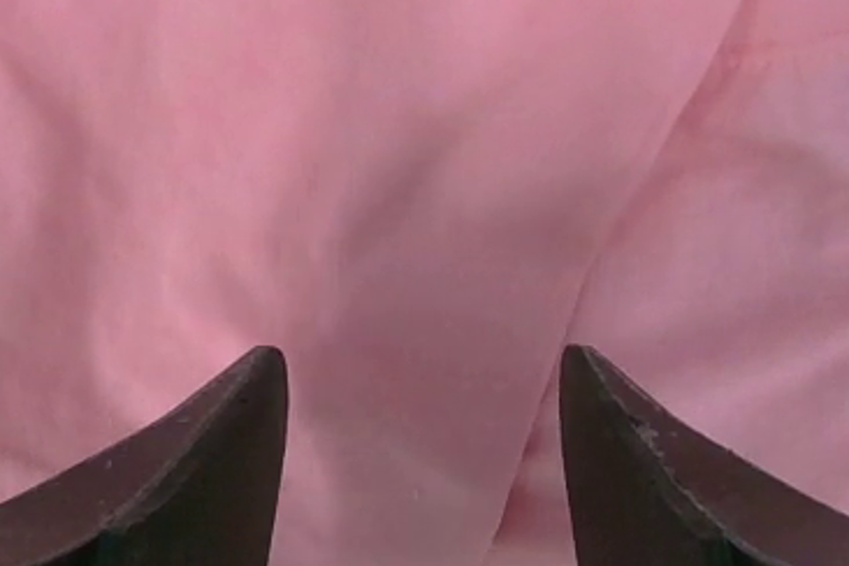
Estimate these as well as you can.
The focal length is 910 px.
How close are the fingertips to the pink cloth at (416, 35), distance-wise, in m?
Approximately 0.060 meters.
